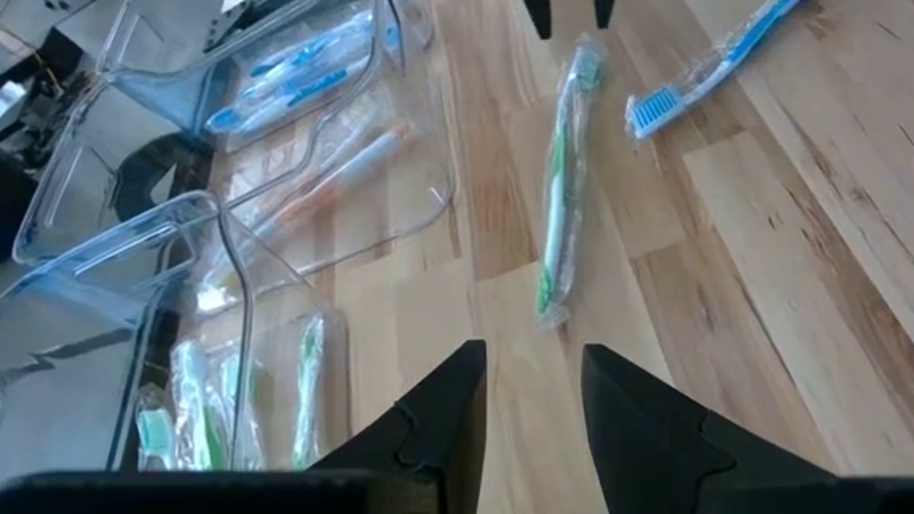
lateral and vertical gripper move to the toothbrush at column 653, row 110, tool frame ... Right: 74 mm; up: 48 mm
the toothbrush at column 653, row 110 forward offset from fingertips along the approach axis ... 194 mm
